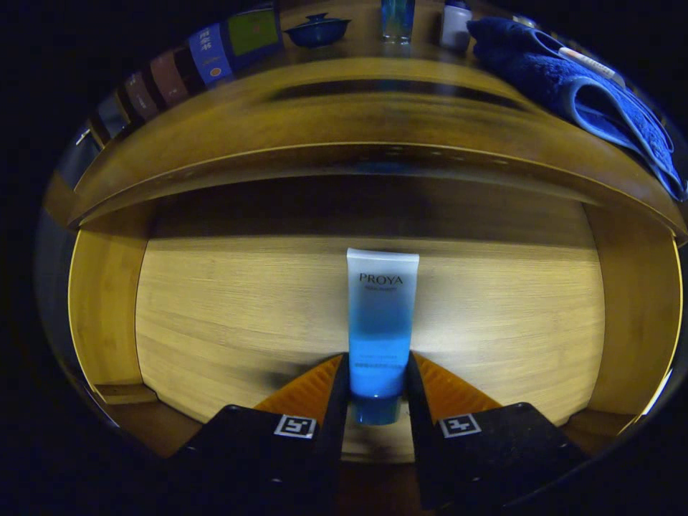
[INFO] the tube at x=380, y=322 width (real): 3.5 centimeters.
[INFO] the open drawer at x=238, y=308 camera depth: 15.6 centimeters.
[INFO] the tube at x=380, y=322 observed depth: 12.7 centimeters.
